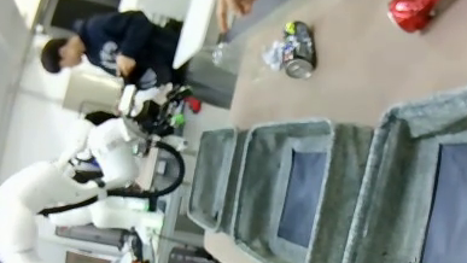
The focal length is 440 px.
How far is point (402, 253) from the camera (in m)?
0.469
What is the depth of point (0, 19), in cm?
390.9
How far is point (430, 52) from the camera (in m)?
0.511
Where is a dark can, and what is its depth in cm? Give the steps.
Pixel: (298, 54)
Edges: (282, 49), (314, 49)
Size in the image = 314 - 282 = 32 px
Actual size ≈ 6.0 cm
Depth = focal length * actual size / size in the image = 440 * 6.0 / 32 = 82.5 cm
